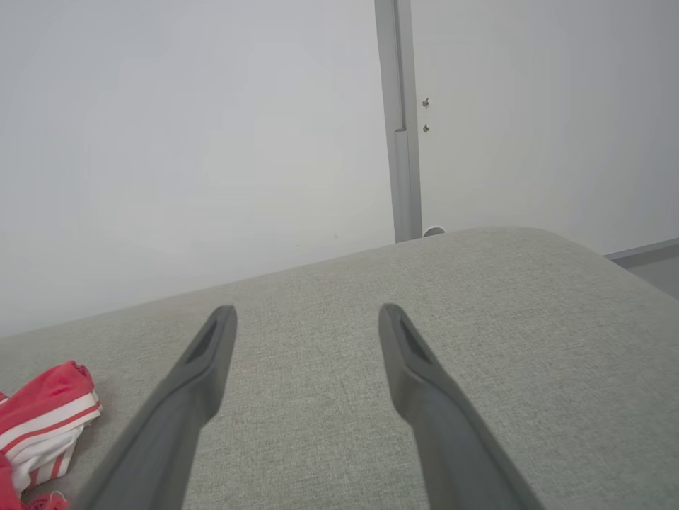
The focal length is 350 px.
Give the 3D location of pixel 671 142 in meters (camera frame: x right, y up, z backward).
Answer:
(0.684, 0.233, -0.771)

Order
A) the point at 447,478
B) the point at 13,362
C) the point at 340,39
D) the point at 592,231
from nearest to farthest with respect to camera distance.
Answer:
the point at 447,478 → the point at 13,362 → the point at 340,39 → the point at 592,231

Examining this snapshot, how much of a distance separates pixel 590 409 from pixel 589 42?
68.1cm

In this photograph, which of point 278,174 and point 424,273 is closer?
point 424,273

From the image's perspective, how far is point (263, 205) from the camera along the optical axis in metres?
0.54

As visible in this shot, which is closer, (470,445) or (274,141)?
(470,445)

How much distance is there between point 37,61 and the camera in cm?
38.6

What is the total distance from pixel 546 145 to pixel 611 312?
50.7 cm

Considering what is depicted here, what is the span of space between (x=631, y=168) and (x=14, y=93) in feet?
3.54

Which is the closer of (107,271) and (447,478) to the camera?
(447,478)

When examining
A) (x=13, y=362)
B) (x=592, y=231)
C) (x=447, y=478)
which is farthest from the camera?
(x=592, y=231)

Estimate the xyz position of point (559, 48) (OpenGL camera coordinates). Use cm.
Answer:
(37.1, 35.0, -62.1)

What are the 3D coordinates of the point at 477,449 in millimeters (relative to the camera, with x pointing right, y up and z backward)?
(26, -37, -69)

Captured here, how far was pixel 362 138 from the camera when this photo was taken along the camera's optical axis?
0.54 meters

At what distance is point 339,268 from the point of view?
1.295 ft

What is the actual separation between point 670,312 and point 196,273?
55.0 cm

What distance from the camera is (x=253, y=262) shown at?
57.0 centimetres

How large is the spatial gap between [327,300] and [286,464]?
0.516ft

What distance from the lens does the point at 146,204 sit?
490mm

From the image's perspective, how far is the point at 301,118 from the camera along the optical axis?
19.71 inches

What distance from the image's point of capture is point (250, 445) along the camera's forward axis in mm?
212

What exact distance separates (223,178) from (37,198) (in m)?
0.27

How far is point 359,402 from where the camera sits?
0.23 metres
